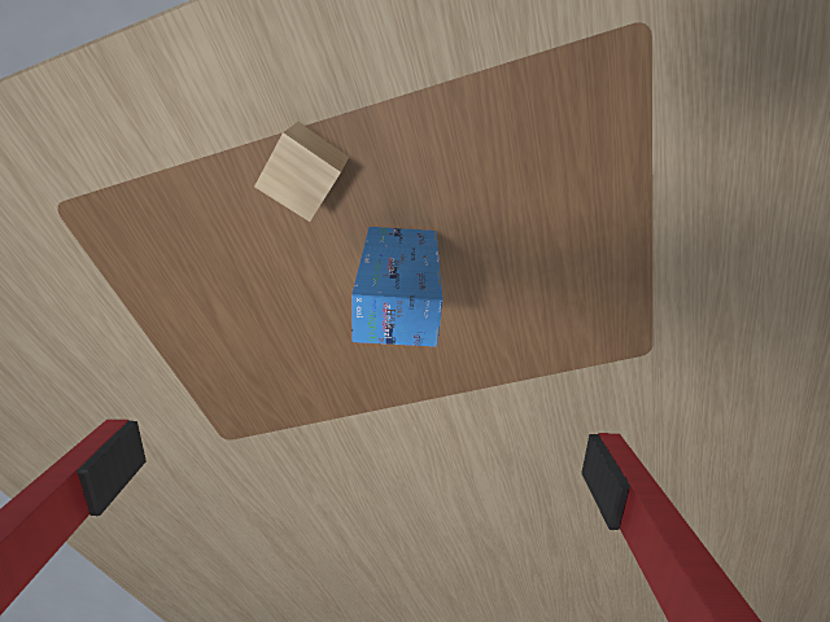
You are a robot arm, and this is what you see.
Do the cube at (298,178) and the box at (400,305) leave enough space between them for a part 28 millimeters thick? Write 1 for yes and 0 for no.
1

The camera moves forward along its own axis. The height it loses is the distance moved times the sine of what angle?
roughly 58°

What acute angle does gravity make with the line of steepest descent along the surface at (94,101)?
roughly 90°

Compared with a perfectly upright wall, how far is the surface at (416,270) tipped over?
roughly 0°

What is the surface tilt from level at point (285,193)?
roughly 0°

